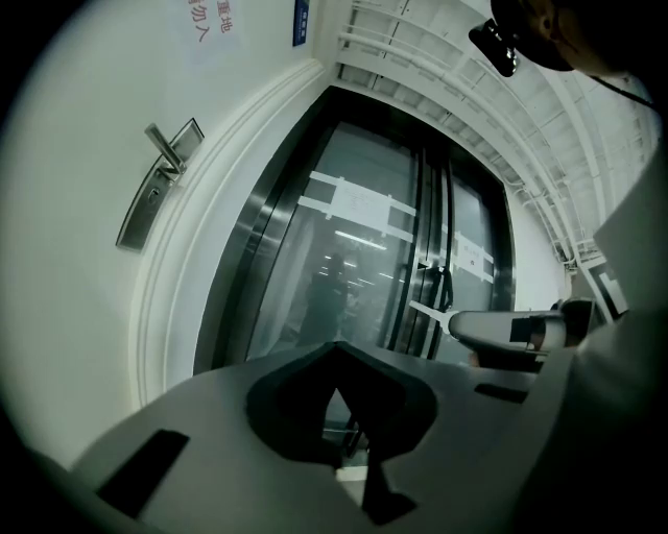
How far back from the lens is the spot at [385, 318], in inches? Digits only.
28.7
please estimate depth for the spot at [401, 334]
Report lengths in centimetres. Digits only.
65.5
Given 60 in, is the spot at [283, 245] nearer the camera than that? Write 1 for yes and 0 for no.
1
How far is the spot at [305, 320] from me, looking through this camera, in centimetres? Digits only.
67.1
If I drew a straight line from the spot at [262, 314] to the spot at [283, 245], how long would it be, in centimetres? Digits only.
32.4
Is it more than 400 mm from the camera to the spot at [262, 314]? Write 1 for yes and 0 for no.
1
